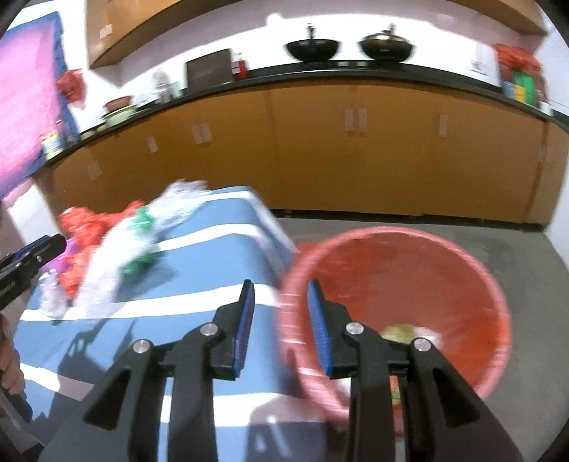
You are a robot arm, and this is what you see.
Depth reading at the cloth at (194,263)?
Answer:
0.299 m.
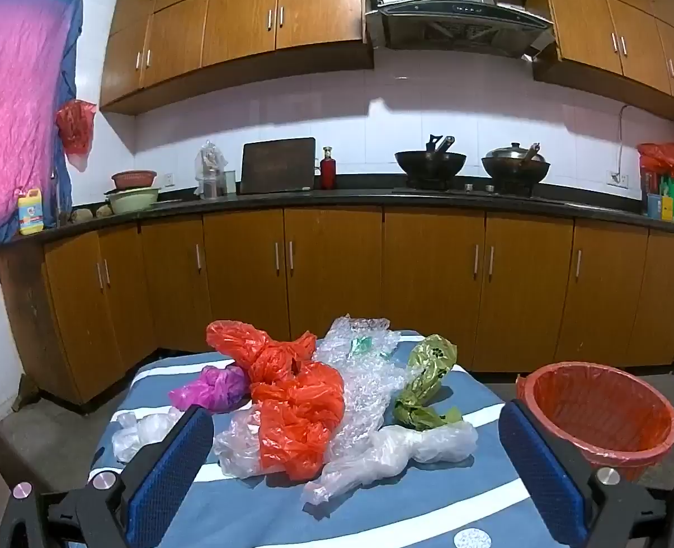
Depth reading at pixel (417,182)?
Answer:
1.469 m.
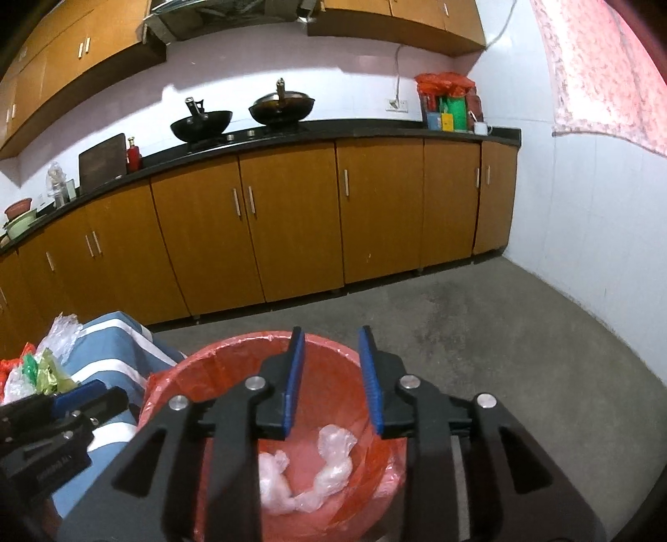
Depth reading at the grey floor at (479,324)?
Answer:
0.969 m.
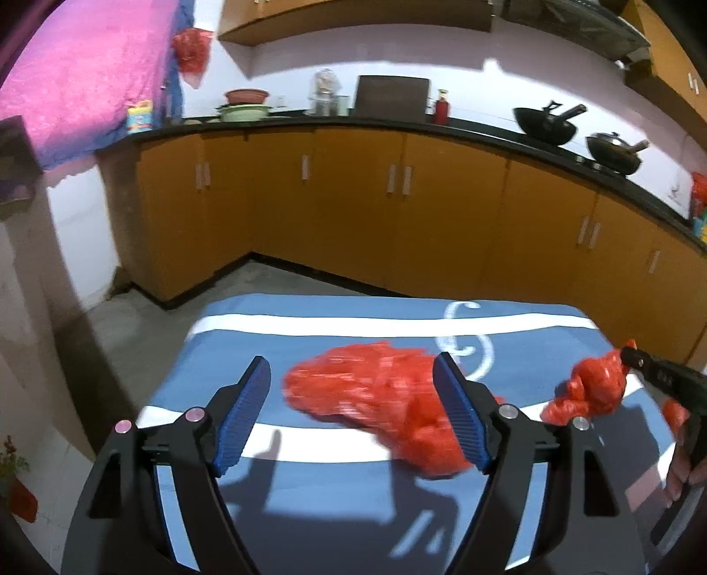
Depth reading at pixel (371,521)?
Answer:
0.122 m.
